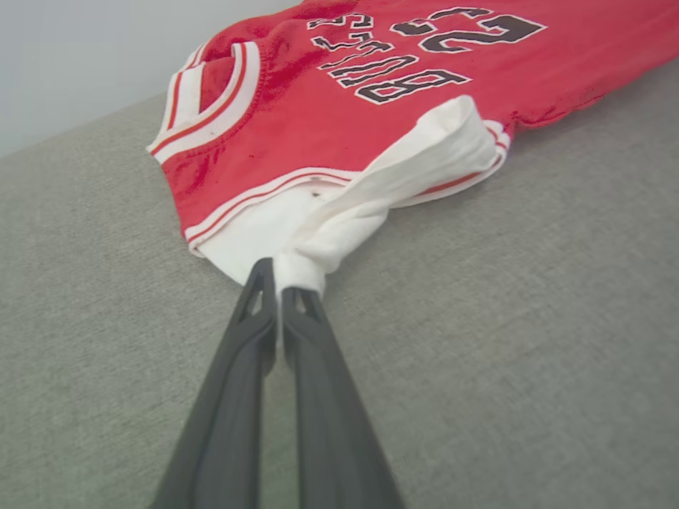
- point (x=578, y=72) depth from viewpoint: 234mm
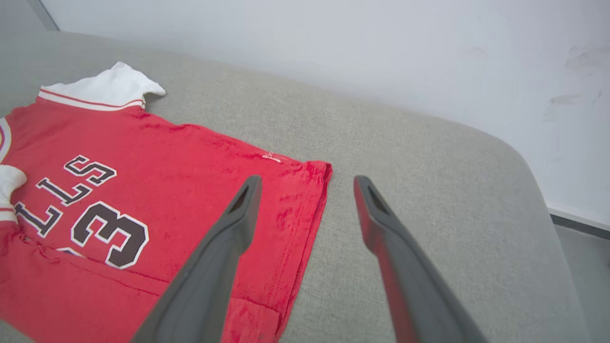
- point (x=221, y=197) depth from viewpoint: 251mm
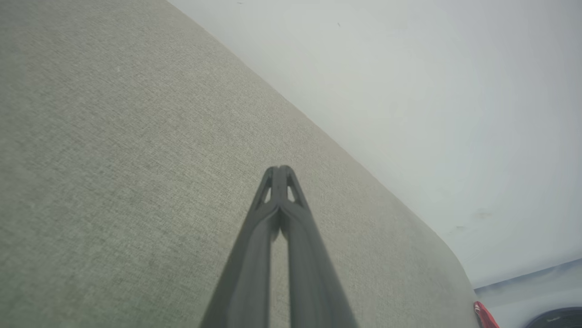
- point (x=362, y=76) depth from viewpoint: 574mm
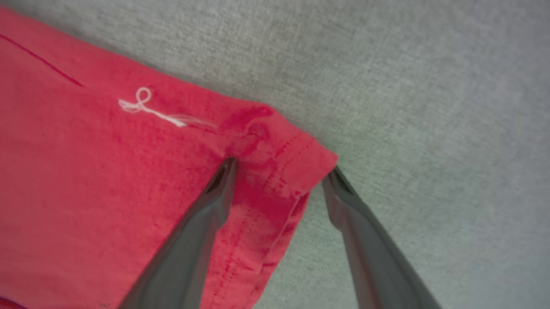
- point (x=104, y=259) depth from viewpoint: 110mm
